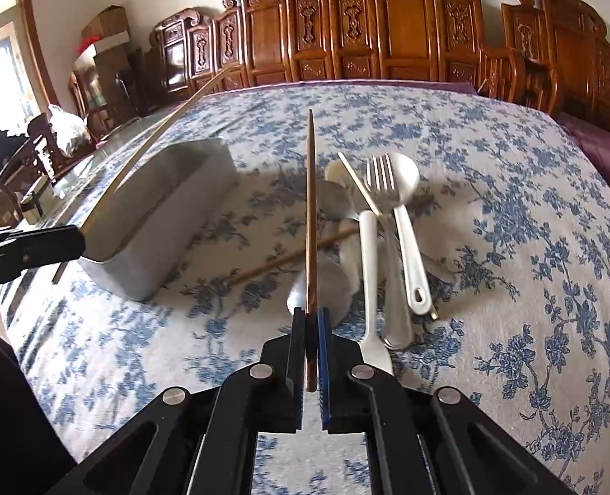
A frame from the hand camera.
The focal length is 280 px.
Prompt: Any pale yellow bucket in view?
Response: Nope.

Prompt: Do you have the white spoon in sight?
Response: Yep.

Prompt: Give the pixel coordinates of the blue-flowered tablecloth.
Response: (516, 260)

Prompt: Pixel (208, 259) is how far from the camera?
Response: Pixel (208, 259) lies at roughly 9.5 inches from the camera.

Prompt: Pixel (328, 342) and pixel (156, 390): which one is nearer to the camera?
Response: Of pixel (156, 390) and pixel (328, 342), the one nearer the lens is pixel (328, 342).

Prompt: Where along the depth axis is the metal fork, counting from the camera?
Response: The z-distance from the camera to the metal fork is 8.4 inches.

